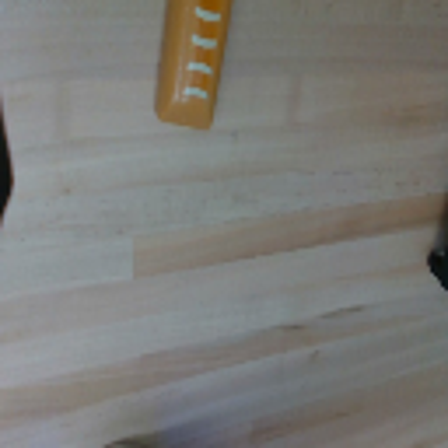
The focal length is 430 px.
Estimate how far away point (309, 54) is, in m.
0.398
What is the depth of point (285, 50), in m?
0.390
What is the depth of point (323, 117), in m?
0.426
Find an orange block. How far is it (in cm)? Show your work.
Position in the image: (194, 29)
Opposite edges: (164, 56), (219, 65)
Size in the image = √((219 - 164)² + (65 - 56)²) = 56 px
Physical size ≈ 4.4 cm
Distance = focal length × physical size / size in the image = 430 × 4.4 / 56 = 33.8 cm
